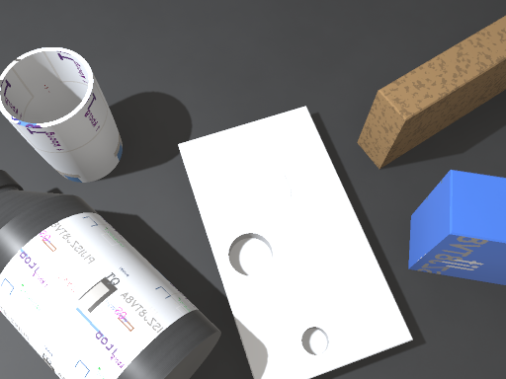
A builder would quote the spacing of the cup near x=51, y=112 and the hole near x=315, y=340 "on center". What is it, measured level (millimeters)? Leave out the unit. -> 185
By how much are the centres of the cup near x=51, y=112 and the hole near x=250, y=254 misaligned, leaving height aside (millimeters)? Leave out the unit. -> 129
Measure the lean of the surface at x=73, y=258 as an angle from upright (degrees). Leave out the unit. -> 72
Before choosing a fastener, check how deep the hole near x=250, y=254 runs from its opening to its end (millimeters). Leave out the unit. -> 9
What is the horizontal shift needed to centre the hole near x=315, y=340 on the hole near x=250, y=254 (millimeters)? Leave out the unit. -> 58
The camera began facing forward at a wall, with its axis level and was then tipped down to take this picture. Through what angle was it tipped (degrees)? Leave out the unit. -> 67
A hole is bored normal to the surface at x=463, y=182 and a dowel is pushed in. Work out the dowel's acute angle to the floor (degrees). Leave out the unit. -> 90
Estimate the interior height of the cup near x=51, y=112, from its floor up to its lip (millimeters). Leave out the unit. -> 66
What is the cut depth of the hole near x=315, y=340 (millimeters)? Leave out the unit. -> 7
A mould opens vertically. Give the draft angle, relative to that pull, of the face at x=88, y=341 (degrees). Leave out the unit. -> 72
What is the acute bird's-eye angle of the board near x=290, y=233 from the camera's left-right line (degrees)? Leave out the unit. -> 71
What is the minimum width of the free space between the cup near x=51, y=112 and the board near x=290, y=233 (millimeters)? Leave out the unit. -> 37
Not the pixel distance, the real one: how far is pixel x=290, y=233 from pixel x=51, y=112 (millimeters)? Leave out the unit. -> 164
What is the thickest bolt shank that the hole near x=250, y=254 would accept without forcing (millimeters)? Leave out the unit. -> 25
